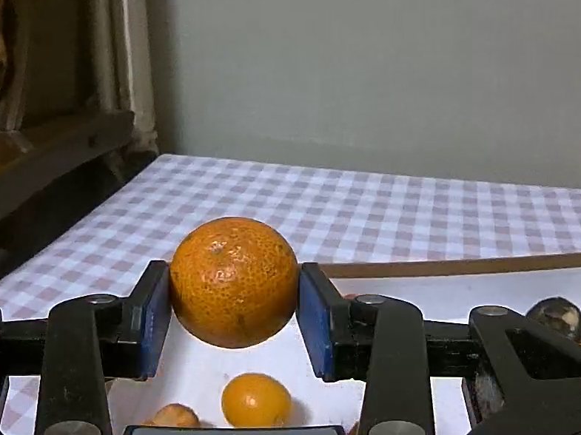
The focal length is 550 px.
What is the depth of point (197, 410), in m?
0.274
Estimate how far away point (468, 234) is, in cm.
45.0
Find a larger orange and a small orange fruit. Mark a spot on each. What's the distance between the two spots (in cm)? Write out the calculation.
Larger orange: pixel (233, 273), depth ≈ 13.9 cm
Small orange fruit: pixel (257, 400), depth ≈ 24.7 cm
Gap across the image ≈ 9.3 cm
Depth gap = 24.7 - 13.9 = 10.8 cm
Distance = √(gap across the image² + depth gap²) = √(9.3² + 10.8²) = 14.3 cm
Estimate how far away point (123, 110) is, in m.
0.649
